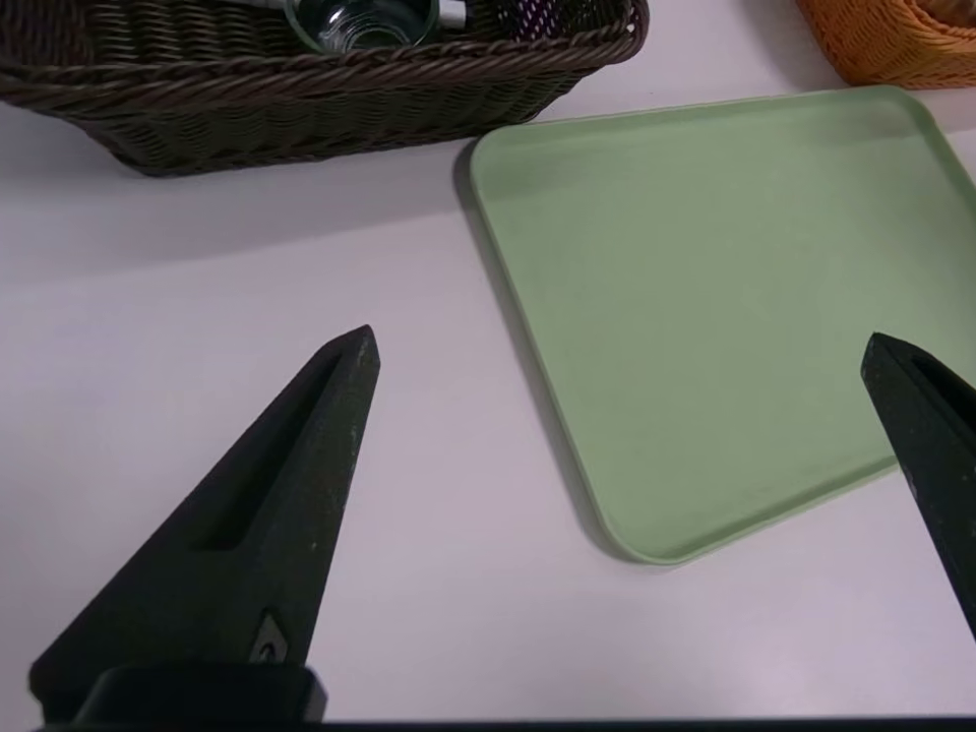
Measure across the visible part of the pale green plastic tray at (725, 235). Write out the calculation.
True span ≈ 27.2 cm
Opposite edges: (695, 107), (858, 484)
Apparent span = √((858 - 695)² + (484 - 107)²) = 411 px
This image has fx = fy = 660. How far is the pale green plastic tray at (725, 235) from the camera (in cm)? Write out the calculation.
Distance = focal length · true span / apparent span = 660 · 27.2 / 411 = 43.7 cm
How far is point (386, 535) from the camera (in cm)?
30.4
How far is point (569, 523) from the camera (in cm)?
33.0
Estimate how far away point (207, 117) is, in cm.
28.8
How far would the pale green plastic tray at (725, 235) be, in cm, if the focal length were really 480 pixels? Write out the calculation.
Distance = focal length · true span / apparent span = 480 · 27.2 / 411 = 31.8 cm
